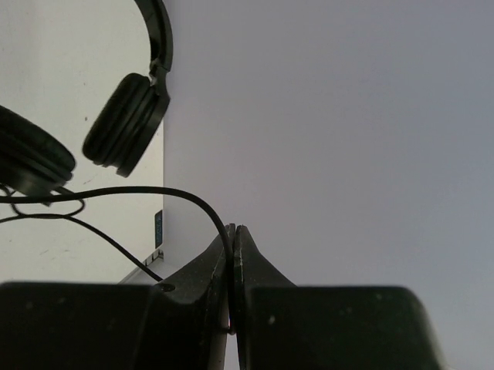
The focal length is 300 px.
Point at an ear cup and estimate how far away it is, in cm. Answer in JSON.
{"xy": [38, 165], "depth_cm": 16.2}
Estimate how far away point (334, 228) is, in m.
0.664
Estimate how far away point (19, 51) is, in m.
0.383
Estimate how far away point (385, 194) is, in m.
0.594
